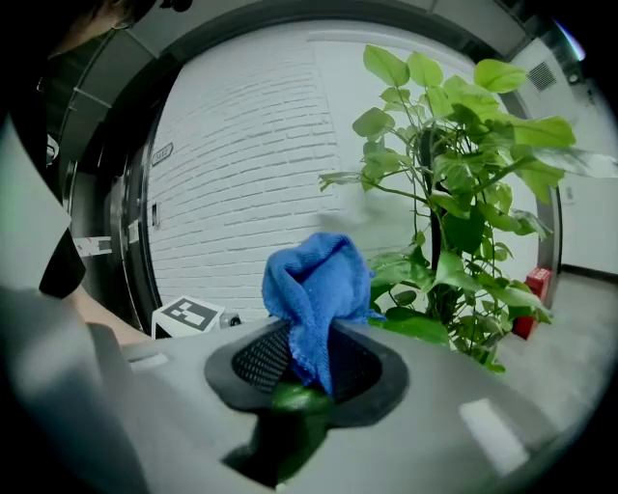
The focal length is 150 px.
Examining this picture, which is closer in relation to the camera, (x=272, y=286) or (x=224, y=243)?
(x=272, y=286)

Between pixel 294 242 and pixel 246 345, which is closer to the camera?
pixel 246 345

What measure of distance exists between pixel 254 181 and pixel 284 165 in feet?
0.541

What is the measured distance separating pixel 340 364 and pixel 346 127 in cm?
85.2

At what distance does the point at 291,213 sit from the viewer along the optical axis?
65.1 centimetres

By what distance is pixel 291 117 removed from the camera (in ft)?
1.977

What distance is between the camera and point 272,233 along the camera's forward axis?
26.24 inches

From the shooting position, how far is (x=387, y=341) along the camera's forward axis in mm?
65

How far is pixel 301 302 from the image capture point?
9.2 centimetres

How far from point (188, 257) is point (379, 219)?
105.9 cm

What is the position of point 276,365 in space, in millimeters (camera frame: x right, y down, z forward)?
(-24, 83, 84)

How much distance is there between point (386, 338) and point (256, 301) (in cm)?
75.7

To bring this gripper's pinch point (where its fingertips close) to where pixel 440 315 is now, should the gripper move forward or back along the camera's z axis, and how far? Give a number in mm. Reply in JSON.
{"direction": "forward", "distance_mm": 164}

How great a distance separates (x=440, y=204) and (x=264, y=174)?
69.5cm

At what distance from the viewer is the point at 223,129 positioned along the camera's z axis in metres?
0.631

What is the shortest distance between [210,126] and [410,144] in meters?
1.044

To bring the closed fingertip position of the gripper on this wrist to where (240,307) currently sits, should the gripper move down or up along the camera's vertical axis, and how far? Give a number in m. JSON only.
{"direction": "down", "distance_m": 0.278}

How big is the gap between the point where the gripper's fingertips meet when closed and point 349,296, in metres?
0.039

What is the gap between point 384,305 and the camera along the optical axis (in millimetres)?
667

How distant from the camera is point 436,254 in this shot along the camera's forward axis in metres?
0.322

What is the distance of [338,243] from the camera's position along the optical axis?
0.373 feet

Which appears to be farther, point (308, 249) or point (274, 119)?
point (274, 119)

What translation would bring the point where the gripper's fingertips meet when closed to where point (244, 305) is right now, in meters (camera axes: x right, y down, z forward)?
(-0.349, 0.263, 0.612)

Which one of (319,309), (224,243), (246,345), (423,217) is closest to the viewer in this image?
(246,345)

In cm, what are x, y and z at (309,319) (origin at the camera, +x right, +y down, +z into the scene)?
(-0.1, 4.9, 9.1)

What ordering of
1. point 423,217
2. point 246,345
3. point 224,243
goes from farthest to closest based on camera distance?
point 224,243 > point 423,217 > point 246,345

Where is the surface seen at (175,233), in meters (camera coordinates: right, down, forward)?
(-0.843, -0.087, 0.713)
